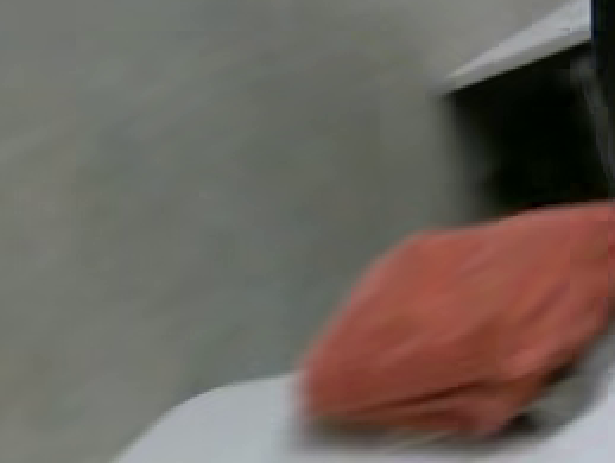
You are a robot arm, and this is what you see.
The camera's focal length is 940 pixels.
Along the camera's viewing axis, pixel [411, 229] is 156 cm out.
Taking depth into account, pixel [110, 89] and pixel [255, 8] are 37 cm apart.
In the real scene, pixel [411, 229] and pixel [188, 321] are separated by 63 cm, point to point.
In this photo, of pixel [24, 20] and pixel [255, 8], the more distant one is pixel [255, 8].
